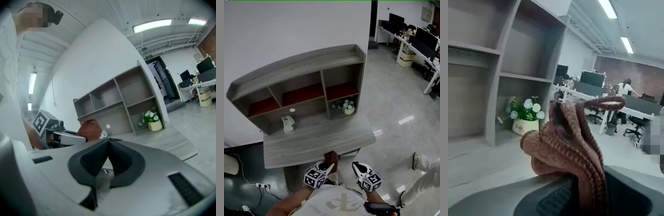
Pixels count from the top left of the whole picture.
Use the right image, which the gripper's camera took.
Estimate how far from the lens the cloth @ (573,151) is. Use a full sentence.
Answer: The camera sees the cloth @ (573,151) at a depth of 8 centimetres.
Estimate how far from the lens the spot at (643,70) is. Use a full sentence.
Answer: The camera sees the spot at (643,70) at a depth of 371 centimetres.
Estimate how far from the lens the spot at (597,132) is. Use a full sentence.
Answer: The camera sees the spot at (597,132) at a depth of 259 centimetres.
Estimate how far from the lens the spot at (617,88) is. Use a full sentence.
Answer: The camera sees the spot at (617,88) at a depth of 258 centimetres.
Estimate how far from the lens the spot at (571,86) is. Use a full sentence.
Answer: The camera sees the spot at (571,86) at a depth of 314 centimetres.
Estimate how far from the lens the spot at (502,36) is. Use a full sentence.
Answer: The camera sees the spot at (502,36) at a depth of 38 centimetres.
